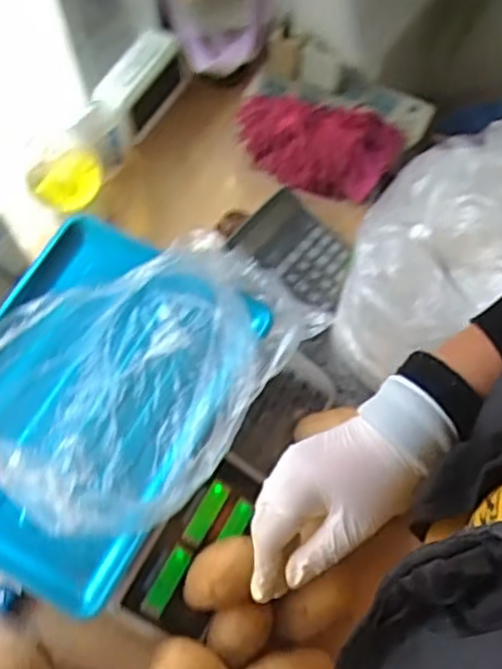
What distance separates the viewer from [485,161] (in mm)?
662

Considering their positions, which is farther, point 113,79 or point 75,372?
point 113,79

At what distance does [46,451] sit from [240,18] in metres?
0.590

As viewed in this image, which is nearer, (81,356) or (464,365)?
(464,365)

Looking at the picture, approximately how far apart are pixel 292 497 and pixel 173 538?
0.841 feet

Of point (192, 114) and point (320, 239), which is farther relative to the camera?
point (192, 114)

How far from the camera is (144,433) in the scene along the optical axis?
2.111 feet

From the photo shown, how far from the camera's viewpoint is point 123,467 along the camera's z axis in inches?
24.44

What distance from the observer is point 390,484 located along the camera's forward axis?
42.2 cm

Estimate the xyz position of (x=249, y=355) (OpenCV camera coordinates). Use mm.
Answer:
(-2, 19, 589)

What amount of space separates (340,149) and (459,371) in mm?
488

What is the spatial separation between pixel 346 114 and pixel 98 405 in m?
0.471

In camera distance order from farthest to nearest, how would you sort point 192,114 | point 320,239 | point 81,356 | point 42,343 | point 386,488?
point 192,114
point 320,239
point 81,356
point 42,343
point 386,488

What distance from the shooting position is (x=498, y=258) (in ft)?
2.239

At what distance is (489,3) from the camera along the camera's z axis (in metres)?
0.992

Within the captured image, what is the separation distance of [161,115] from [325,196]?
9.54 inches

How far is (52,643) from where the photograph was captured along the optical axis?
2.239 ft

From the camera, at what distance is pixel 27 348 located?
1.851 feet

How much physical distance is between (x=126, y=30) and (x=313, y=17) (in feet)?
0.877

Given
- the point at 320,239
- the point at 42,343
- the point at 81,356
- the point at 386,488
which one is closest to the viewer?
the point at 386,488

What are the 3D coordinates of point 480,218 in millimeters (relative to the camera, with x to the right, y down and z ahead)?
(216, -108, 680)

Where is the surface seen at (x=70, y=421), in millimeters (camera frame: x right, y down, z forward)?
(-166, 81, 638)

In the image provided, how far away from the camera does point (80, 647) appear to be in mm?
681
